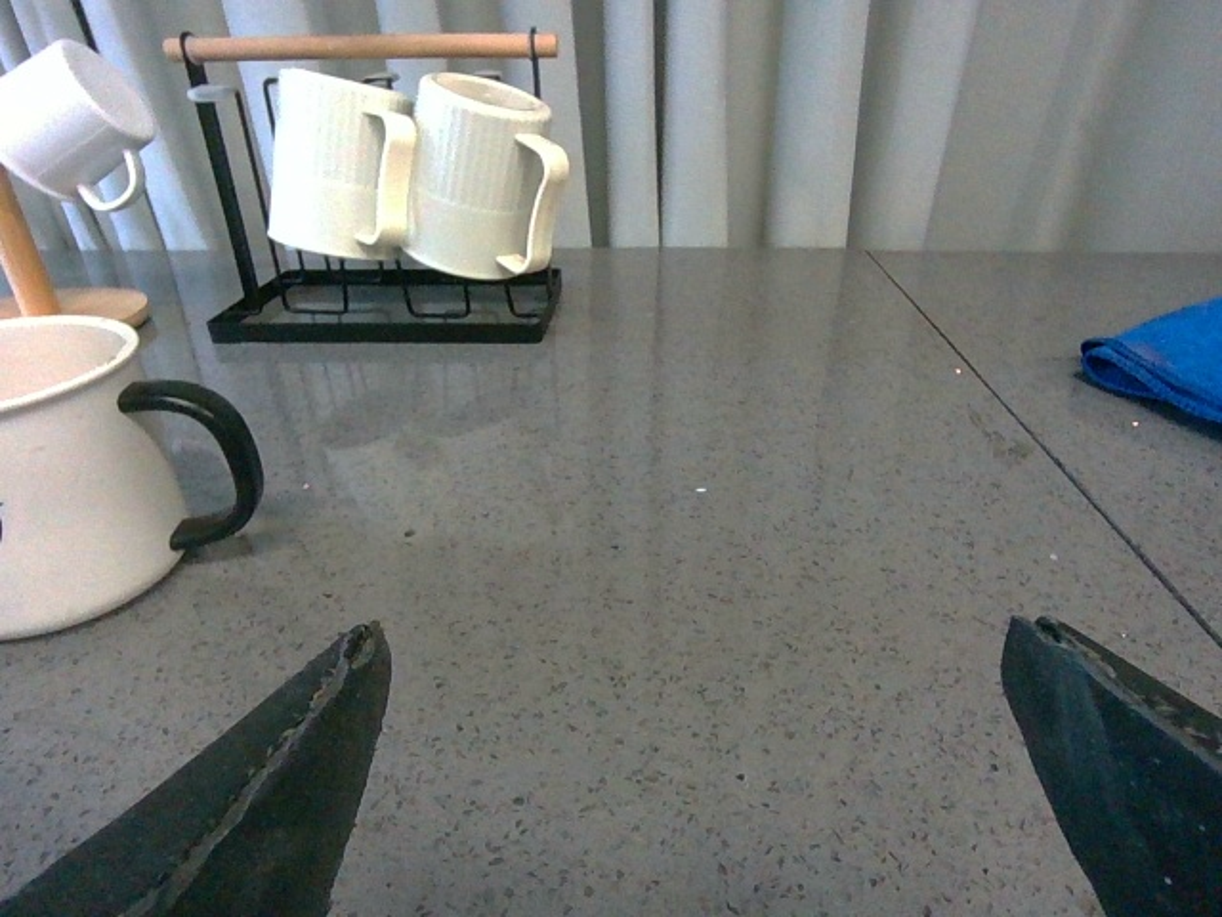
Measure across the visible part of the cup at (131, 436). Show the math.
Physical size ≈ 9.7 cm
Edges: (131, 327), (131, 600)
Apparent size = 600 − 327 = 273 px
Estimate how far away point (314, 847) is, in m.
0.080
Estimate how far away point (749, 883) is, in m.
0.183
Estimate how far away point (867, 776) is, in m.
0.209
